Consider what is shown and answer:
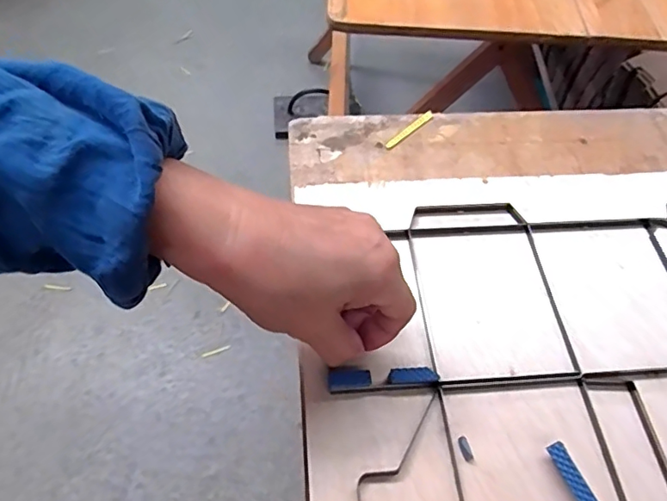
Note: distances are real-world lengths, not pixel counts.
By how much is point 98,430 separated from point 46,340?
0.259m

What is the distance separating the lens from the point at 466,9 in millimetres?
616

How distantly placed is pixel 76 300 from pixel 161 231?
1.116m

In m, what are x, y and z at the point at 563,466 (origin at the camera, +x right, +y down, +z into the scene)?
(0.124, 0.117, 0.283)

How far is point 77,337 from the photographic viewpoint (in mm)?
1166

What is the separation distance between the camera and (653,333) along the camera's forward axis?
342 millimetres

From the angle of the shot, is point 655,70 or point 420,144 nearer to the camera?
point 420,144

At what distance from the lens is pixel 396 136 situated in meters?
0.463

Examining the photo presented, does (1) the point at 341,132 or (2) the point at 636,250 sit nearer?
(2) the point at 636,250

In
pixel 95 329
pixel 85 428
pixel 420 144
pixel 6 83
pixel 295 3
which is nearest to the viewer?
pixel 6 83

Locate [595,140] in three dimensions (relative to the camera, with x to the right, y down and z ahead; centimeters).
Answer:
(23.5, -9.8, 47.2)

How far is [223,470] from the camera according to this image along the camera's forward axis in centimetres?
101.9

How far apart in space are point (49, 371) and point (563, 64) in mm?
1546

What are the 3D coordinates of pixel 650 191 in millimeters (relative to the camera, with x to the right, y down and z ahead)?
(247, -46, 412)

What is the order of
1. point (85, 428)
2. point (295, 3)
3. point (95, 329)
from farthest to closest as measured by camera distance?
point (295, 3)
point (95, 329)
point (85, 428)

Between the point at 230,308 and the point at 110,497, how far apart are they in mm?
436

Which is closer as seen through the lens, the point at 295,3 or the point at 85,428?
the point at 85,428

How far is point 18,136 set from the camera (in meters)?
0.210

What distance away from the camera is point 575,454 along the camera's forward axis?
299 mm

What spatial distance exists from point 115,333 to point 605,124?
1.051m

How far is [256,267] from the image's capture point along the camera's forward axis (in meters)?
0.233

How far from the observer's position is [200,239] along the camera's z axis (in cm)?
22.4

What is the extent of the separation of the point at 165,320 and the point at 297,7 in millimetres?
1261
